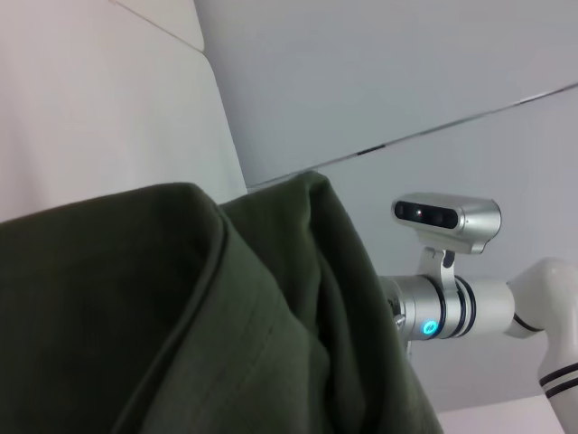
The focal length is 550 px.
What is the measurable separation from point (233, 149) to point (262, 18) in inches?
7.53

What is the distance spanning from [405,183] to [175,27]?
365mm

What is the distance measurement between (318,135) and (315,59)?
10.5 centimetres

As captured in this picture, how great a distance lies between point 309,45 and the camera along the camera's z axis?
2.535 ft

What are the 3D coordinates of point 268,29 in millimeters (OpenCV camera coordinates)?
(-21, -272, 788)

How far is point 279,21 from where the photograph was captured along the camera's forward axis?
0.782 meters

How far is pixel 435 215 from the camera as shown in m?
0.475

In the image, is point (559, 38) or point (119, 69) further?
point (559, 38)

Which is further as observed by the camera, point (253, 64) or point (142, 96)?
point (253, 64)

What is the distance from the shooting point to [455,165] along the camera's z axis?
2.401 ft

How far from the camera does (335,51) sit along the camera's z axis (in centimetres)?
76.3

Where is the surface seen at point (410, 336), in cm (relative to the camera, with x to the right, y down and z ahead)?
(10.9, 10.0, 47.5)

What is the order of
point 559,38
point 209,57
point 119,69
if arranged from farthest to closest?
point 209,57 > point 559,38 > point 119,69

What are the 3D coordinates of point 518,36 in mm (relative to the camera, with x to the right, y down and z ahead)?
(295, -231, 697)

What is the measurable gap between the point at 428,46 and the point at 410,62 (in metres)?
0.030

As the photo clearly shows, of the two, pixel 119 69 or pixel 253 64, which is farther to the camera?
pixel 253 64

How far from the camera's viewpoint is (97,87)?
1.613 feet

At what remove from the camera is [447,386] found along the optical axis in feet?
2.498

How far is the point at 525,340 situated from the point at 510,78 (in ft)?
1.113

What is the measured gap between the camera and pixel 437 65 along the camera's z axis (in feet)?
2.386

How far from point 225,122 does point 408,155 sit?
26.0cm

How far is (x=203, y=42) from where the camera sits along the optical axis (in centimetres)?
78.8

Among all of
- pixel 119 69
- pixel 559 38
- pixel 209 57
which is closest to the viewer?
pixel 119 69
